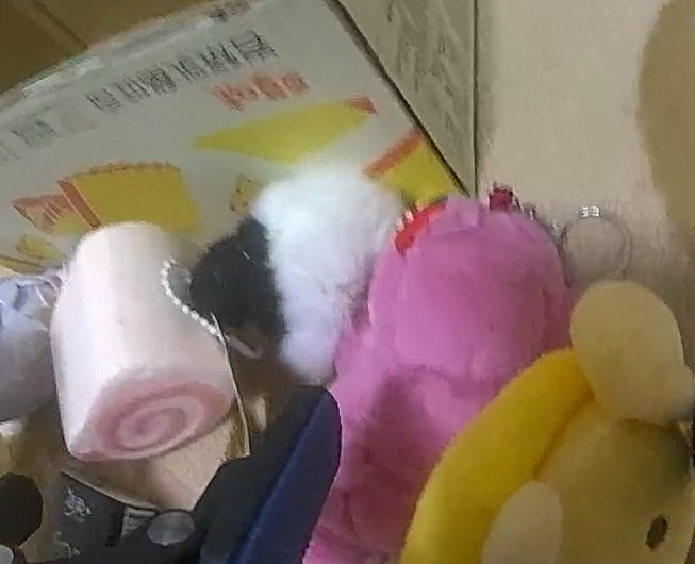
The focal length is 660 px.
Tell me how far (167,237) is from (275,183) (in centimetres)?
3.9

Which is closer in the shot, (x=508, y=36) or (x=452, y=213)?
(x=452, y=213)

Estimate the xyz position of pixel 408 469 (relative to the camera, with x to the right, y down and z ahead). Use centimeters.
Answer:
(1.3, 4.4, 14.8)

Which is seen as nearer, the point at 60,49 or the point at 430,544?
the point at 430,544

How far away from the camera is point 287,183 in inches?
7.35

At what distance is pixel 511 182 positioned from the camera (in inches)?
8.00

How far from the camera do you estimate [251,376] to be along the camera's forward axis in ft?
0.741

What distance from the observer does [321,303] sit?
0.583 feet

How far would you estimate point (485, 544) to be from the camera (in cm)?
9.4

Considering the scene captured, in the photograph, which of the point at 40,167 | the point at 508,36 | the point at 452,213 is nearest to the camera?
the point at 452,213

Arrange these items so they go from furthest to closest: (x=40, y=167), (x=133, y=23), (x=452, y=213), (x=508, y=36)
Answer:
(x=133, y=23)
(x=508, y=36)
(x=40, y=167)
(x=452, y=213)

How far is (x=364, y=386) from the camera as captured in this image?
0.160 metres

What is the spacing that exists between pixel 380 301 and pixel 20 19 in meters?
0.281

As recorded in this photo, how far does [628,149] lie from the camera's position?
0.612 feet

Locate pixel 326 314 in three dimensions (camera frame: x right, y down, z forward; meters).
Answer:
(-0.006, 0.009, 0.178)

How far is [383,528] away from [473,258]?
6.9 centimetres

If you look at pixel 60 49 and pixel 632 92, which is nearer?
pixel 632 92

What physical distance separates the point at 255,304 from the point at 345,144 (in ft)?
0.165

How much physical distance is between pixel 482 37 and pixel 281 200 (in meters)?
0.105

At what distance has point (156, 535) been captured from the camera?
3.16 inches

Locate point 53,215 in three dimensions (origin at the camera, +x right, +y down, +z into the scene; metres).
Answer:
(-0.114, -0.022, 0.234)

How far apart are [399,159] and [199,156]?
2.32 inches

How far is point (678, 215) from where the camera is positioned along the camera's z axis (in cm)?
17.3
